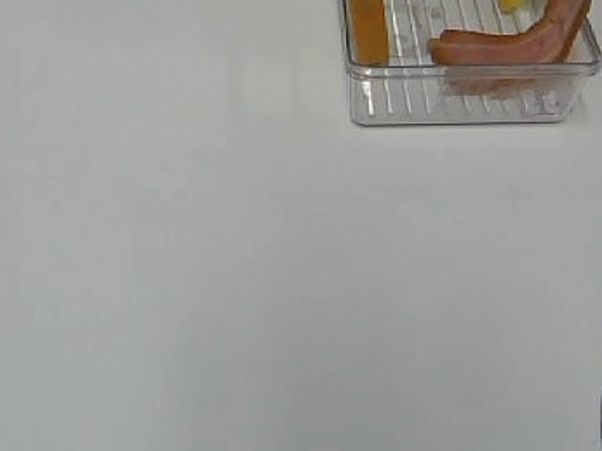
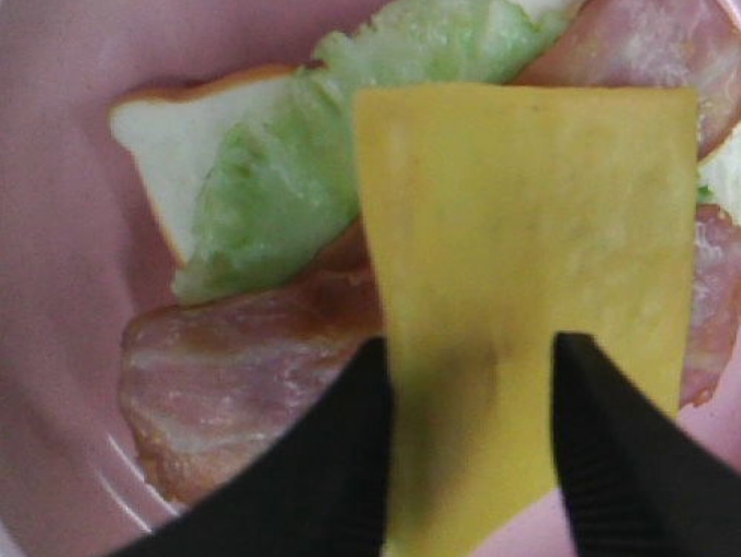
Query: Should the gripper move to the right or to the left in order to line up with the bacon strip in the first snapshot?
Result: right
